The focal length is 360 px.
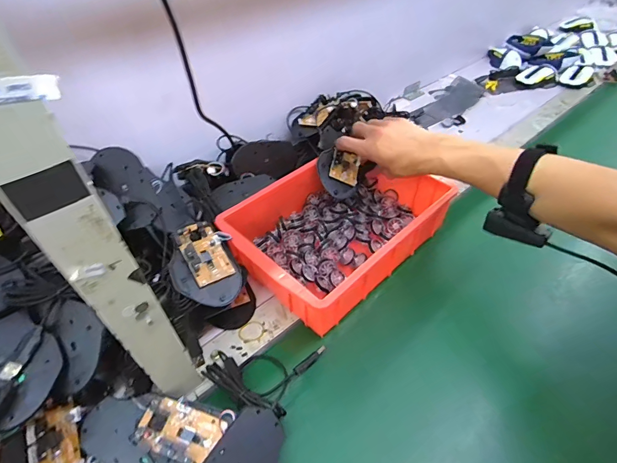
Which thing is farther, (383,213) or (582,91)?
(582,91)

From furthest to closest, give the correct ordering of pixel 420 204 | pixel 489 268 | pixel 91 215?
pixel 420 204 > pixel 489 268 > pixel 91 215

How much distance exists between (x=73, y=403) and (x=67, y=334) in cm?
7.2

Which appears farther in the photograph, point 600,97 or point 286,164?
point 600,97

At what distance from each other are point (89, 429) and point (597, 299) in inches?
22.05

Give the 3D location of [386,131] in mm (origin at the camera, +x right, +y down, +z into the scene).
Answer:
(107, -139, 503)

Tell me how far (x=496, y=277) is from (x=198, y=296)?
1.276 feet

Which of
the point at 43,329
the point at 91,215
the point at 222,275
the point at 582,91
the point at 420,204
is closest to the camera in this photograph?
the point at 91,215

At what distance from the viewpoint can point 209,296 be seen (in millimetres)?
415

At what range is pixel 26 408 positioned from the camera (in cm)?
31.9

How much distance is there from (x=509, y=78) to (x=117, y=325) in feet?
3.339

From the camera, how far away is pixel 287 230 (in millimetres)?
551

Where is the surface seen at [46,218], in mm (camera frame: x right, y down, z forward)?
(-144, -7, 204)

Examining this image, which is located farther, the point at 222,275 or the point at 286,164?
the point at 286,164

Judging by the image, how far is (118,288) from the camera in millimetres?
260

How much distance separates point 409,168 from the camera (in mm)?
485

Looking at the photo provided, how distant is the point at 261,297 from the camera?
494mm

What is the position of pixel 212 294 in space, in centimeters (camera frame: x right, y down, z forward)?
(-10.9, 7.2, 41.7)

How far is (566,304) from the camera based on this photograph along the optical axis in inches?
17.03

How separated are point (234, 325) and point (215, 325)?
2.4 cm

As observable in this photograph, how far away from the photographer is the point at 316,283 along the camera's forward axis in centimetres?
47.9

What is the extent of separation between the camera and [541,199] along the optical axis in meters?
0.366

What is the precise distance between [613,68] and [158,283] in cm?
116.0
